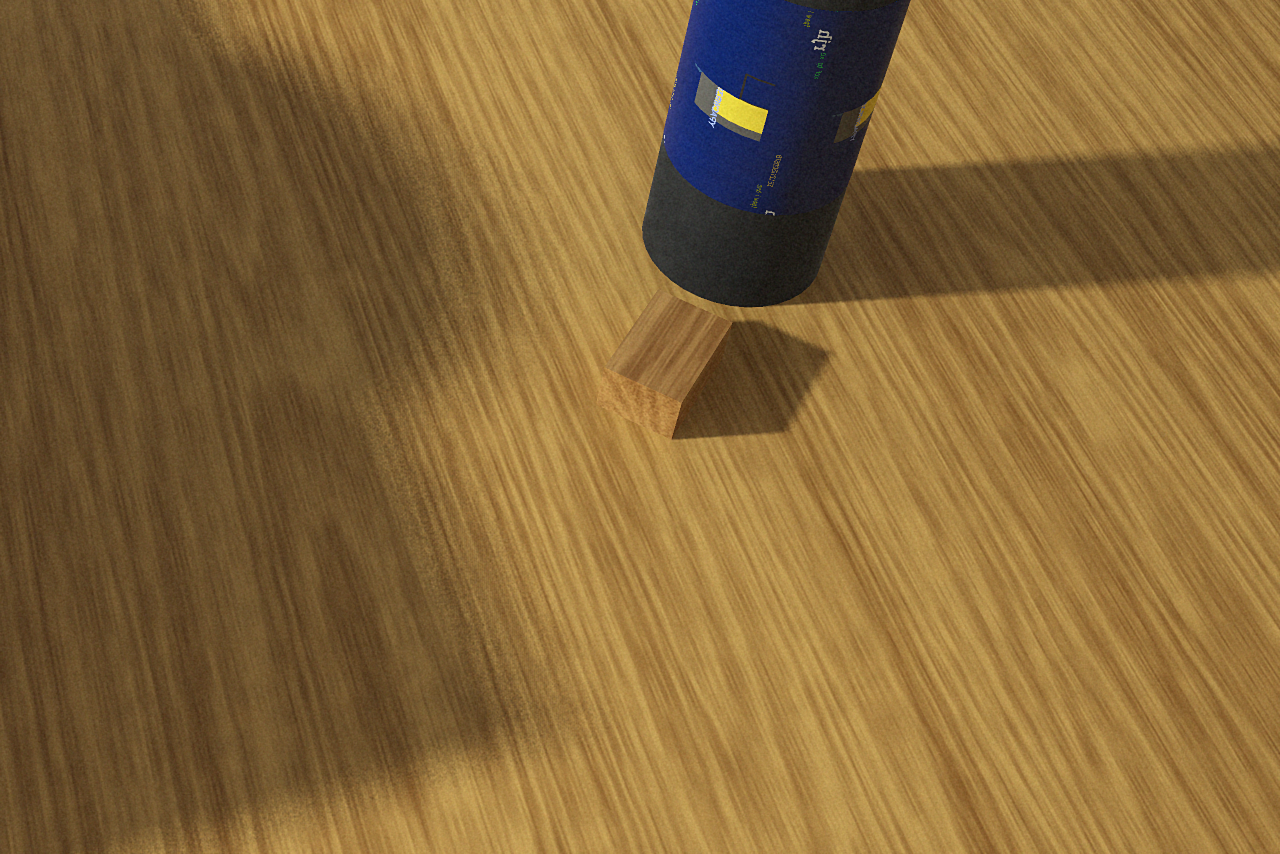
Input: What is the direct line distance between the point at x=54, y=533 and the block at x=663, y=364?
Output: Around 17.6 cm.
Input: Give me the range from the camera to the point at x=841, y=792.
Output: 46.5 cm.
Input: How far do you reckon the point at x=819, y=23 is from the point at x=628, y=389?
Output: Looks like 11.7 cm.
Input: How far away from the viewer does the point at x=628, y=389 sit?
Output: I'd estimate 52.7 cm.
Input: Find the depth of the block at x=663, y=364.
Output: Maybe 53.0 cm.
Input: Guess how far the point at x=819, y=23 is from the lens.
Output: That's 49.2 cm.
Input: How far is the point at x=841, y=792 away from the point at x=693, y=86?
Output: Looks like 20.6 cm.
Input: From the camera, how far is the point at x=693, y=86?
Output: Close to 52.8 cm.
